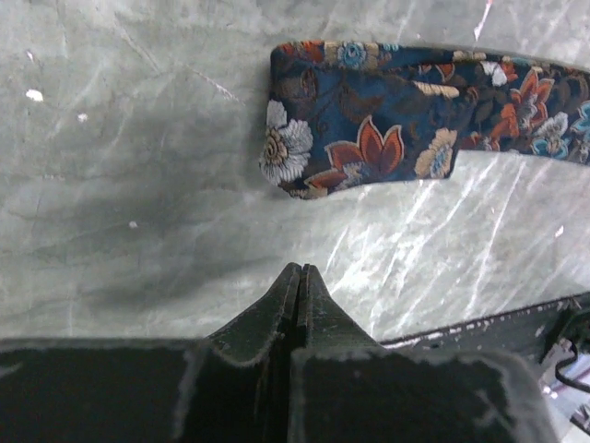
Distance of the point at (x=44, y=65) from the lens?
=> 10.1 cm
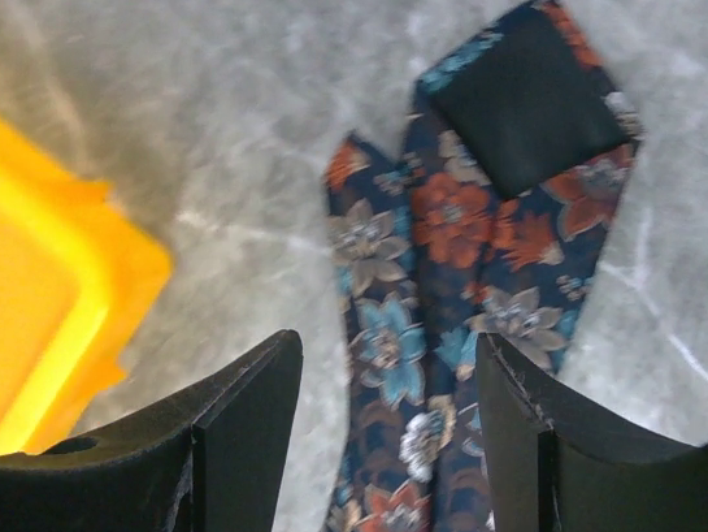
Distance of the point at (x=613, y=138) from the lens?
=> 18.1 cm
